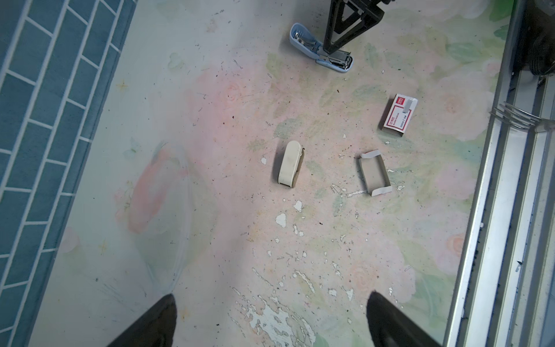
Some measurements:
Could you check if the red-and-white box at x=397, y=116 is closer to the camera than 0.21m? Yes or no?
No
Could you check if the spot at x=48, y=179 is closer to the camera than 0.22m? Yes or no?
No
Could you check if the spot at x=70, y=86 is closer to the camera than 0.3m? Yes or no?
No
Could you check if the spot at x=240, y=319 is closer to the camera than 0.5m? Yes or no?
Yes
Could you check if the spot at x=456, y=25 is closer to the camera than 0.6m? Yes or no?
Yes
Could you check if the spot at x=127, y=239 is closer to the camera than 0.16m? Yes or no?
No
